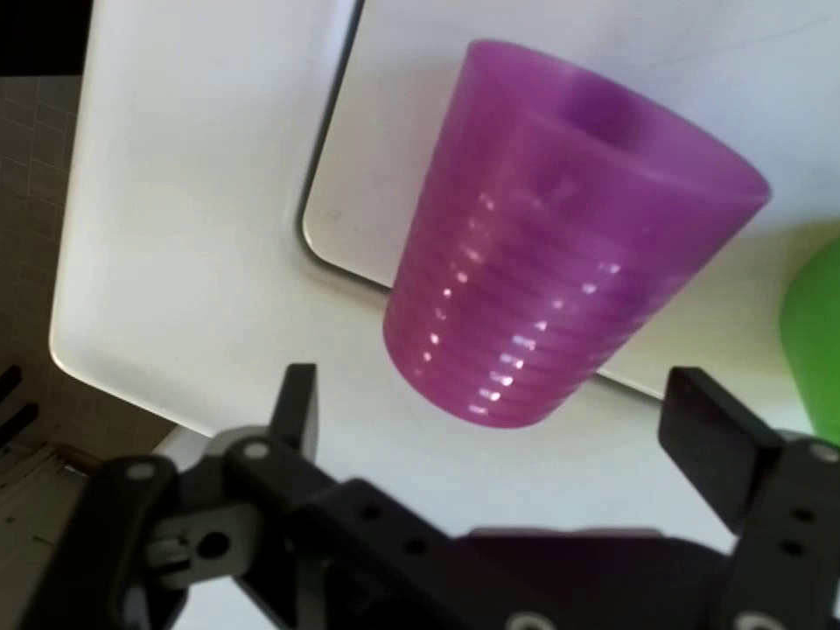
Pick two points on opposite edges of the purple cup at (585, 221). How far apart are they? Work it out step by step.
Real size ≈ 9.8 cm
Edge pixels: (517, 426), (629, 90)
Size in pixels = √((629 − 517)² + (426 − 90)²) = 354 px
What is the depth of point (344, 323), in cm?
22.9
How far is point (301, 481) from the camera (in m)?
0.104
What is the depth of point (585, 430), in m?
0.223
